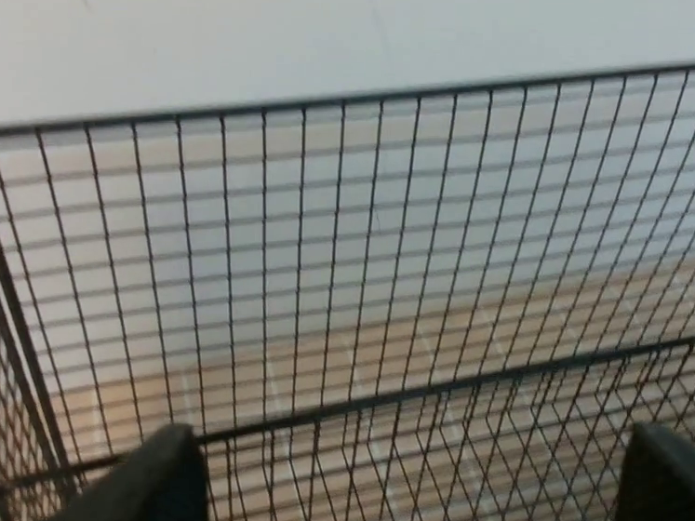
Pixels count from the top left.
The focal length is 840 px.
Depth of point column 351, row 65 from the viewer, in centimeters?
Its depth is about 36.4 centimeters.
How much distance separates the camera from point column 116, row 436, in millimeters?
Point column 116, row 436 sits about 466 millimeters away.
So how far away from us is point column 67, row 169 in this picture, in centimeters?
Around 34.8 centimeters.
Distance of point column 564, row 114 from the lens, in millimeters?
Somewhere near 429 millimeters.
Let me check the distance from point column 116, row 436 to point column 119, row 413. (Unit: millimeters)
15 millimeters
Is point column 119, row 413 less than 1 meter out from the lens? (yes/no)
yes
